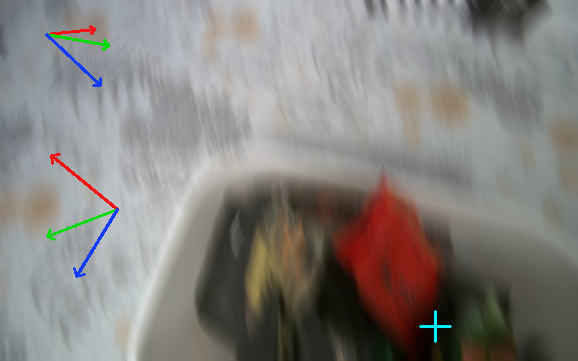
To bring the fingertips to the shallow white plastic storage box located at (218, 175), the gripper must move 0.048 m left, 0.028 m up and 0.064 m forward.
